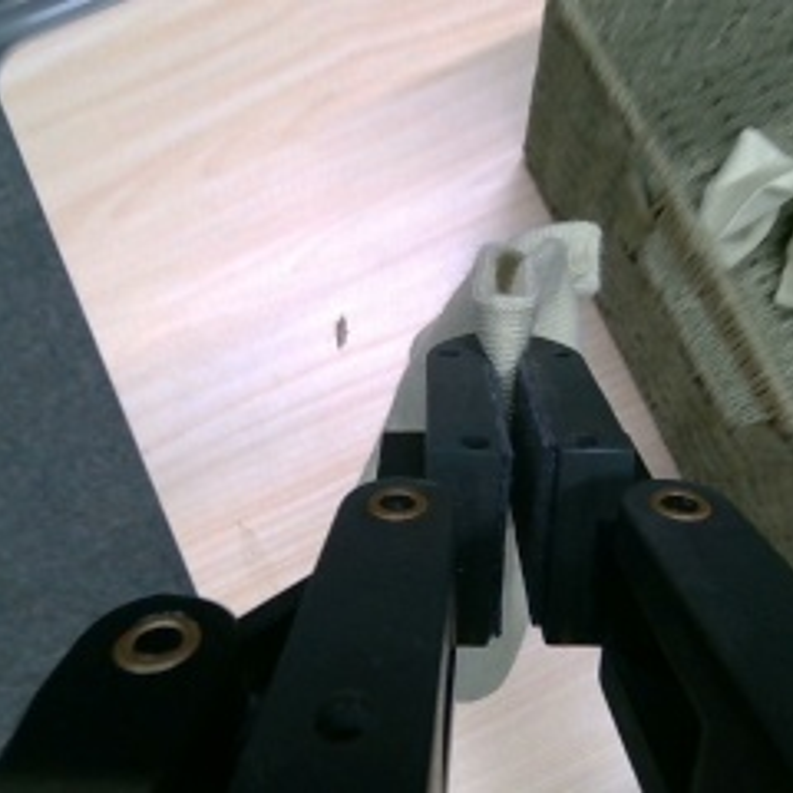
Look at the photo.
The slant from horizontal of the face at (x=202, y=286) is 0°.
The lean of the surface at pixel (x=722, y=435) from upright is 1°.
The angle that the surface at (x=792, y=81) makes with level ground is 1°.
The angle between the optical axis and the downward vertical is 11°.
